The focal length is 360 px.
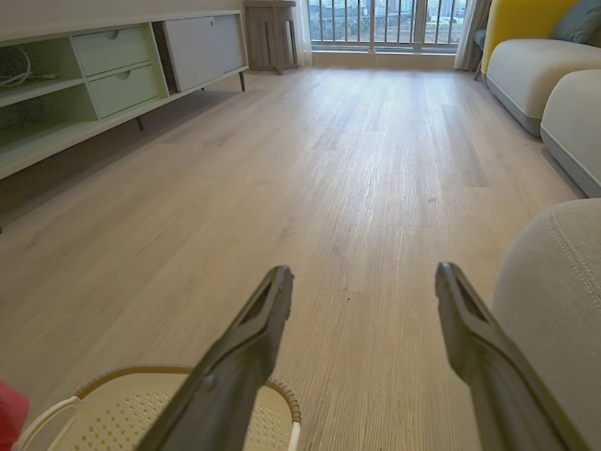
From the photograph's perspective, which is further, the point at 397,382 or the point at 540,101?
the point at 540,101

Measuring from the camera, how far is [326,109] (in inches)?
87.28

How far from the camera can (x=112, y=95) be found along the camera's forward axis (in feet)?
5.02

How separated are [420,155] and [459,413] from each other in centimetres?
116.7

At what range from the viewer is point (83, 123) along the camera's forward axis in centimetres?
147.8

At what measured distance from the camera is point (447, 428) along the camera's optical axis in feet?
1.80

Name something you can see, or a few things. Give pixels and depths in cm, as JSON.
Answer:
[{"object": "basket", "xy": [136, 407], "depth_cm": 53.5}, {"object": "seat", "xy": [588, 333], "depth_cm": 28.6}]

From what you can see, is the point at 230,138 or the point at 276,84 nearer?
the point at 230,138

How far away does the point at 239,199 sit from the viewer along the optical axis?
1.29 meters

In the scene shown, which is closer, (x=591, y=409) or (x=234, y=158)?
(x=591, y=409)

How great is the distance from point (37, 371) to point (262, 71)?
320.1 centimetres

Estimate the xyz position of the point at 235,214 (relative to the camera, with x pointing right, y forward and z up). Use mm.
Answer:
(-199, 1197, 33)

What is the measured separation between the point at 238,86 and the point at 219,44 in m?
0.69

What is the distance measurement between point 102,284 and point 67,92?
0.88m

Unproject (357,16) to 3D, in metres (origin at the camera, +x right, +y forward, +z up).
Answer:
(0.582, 3.589, 2.141)

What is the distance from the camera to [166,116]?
224.8 centimetres

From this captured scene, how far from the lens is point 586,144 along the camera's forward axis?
3.342 feet

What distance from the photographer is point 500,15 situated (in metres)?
2.34
